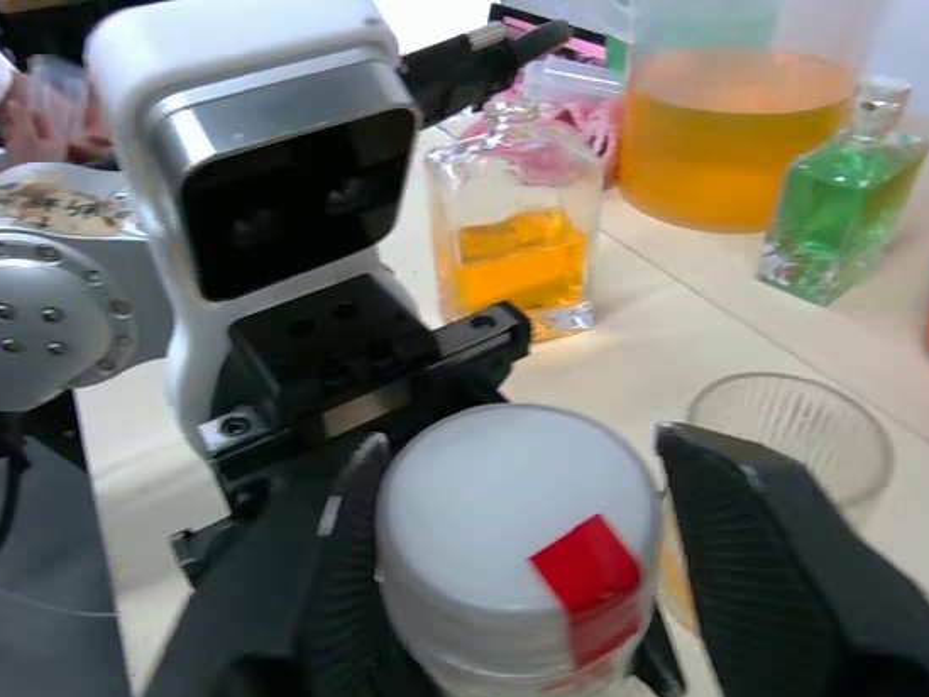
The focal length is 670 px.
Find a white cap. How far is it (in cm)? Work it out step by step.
Pixel: (496, 481)
Edges: (519, 405), (519, 689)
Size in pixels = 689 - 405 = 284 px
Actual size ~ 4.3 cm
Distance from the camera = focal length * actual size / size in pixels = 670 * 4.3 / 284 = 10.1 cm
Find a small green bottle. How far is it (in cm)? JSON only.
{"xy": [850, 186], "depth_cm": 40.2}
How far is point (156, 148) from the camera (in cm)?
9.5
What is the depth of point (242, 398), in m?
0.138
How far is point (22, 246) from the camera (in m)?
0.177
